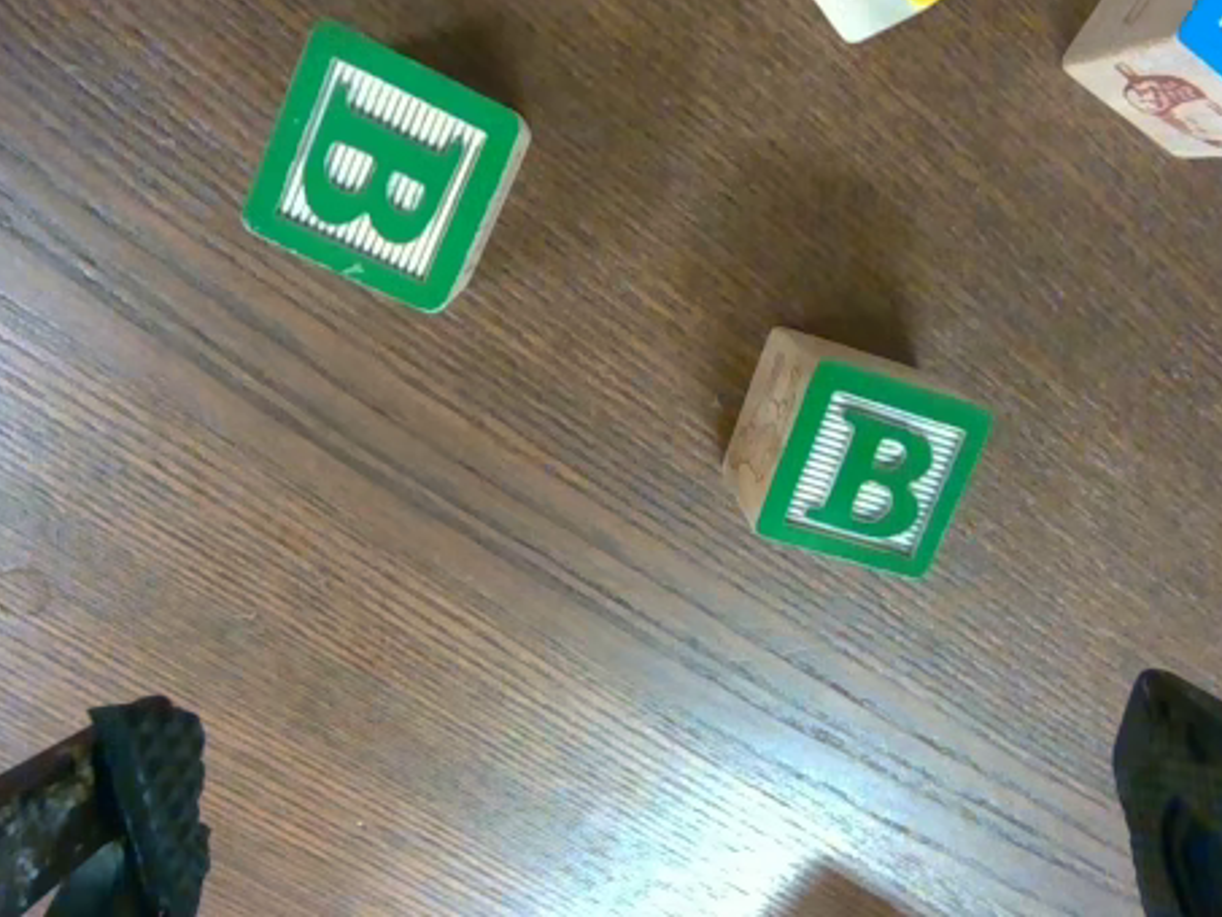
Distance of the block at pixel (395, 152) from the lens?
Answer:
12.0 centimetres.
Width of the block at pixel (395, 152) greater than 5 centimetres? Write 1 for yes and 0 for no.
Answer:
0
